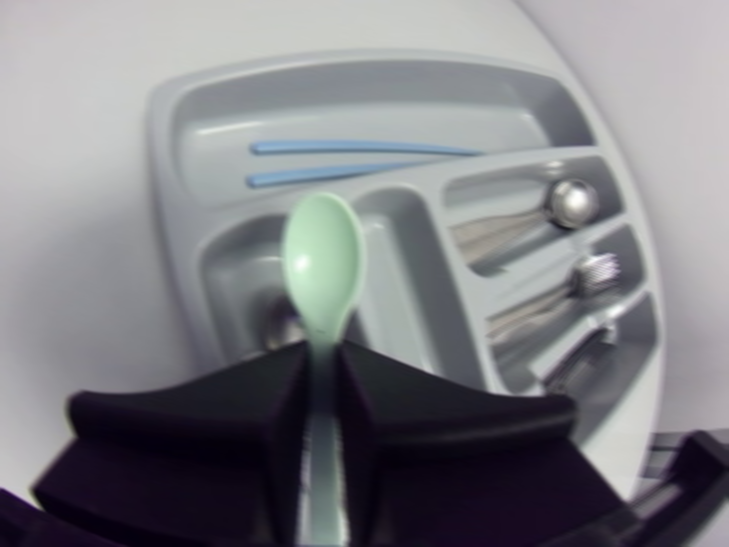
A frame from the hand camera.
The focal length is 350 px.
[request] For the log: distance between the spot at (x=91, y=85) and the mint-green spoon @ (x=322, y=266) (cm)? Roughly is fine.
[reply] 21 cm.
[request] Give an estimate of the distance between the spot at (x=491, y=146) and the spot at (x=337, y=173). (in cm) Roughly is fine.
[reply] 15 cm.
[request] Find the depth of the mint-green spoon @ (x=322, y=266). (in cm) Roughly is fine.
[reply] 10 cm.
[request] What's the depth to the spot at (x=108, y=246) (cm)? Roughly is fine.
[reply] 14 cm.
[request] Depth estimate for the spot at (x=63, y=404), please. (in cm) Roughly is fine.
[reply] 11 cm.
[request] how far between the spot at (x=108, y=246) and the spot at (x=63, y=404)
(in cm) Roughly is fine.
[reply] 9 cm.
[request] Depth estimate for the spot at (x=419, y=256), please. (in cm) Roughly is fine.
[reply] 17 cm.
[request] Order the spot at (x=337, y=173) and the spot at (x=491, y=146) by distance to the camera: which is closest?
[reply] The spot at (x=337, y=173).
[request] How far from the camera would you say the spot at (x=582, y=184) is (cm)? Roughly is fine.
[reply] 27 cm.
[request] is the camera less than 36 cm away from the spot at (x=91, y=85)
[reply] Yes.
